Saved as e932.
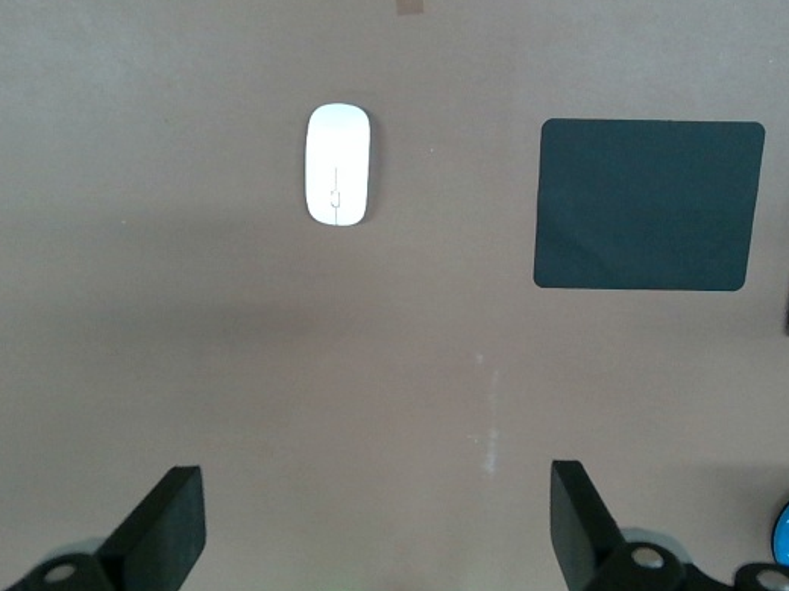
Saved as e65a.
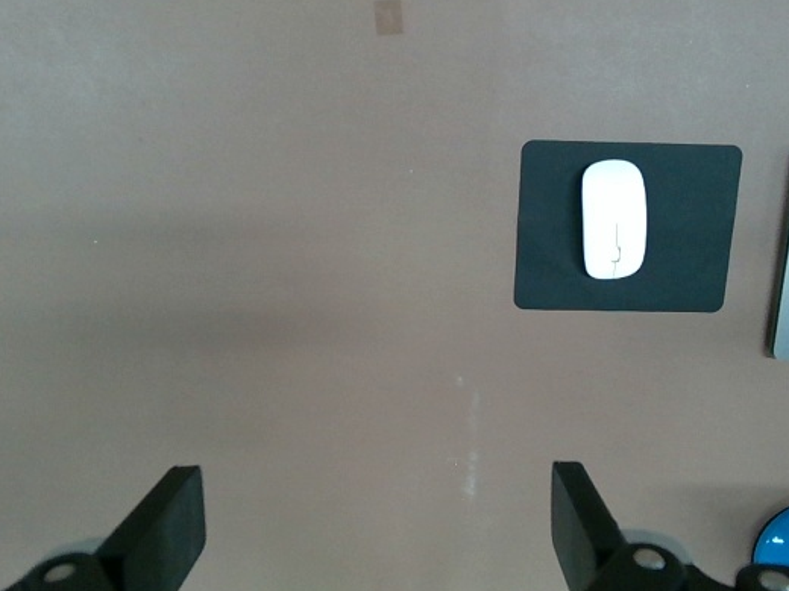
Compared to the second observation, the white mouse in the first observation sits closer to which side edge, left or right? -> Left
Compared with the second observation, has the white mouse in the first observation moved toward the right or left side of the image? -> Left
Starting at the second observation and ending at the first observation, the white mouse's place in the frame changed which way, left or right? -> Left
